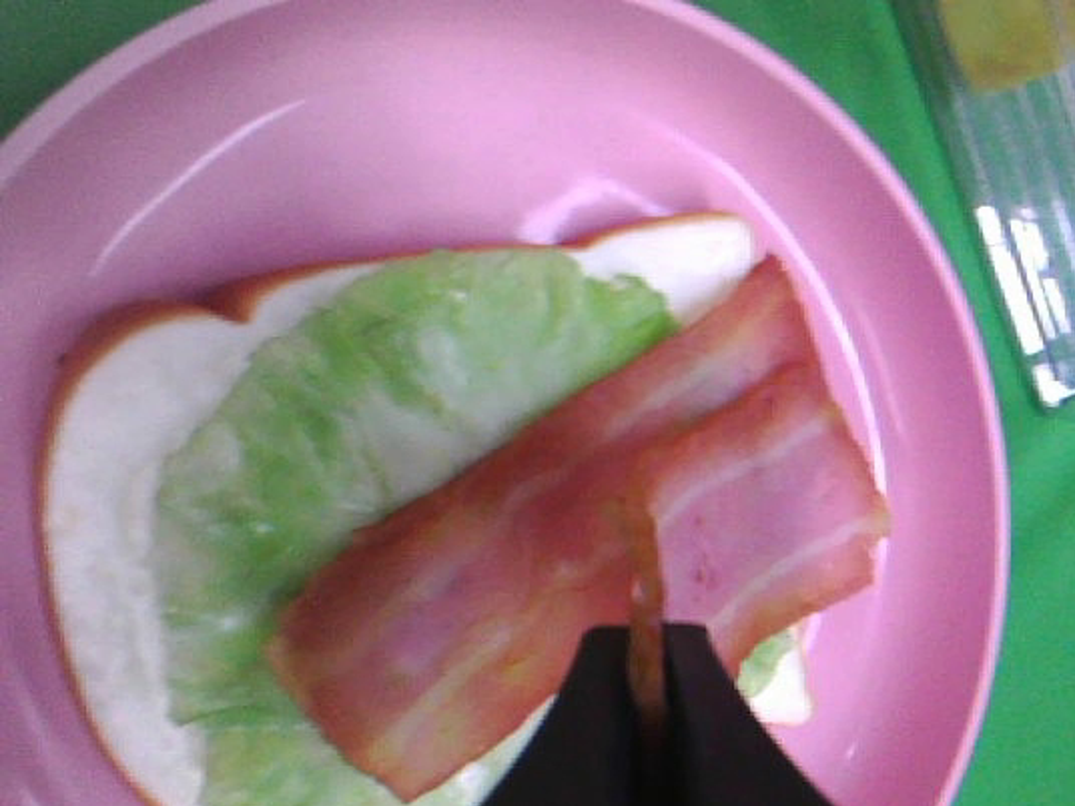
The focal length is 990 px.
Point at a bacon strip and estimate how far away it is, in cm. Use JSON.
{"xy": [484, 604], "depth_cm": 15.7}
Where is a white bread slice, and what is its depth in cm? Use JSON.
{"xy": [111, 462], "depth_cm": 14.7}
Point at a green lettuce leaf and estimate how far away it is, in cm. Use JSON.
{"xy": [364, 430], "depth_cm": 15.5}
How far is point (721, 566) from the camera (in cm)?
18.1
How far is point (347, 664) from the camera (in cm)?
15.1
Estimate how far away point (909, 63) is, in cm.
24.7
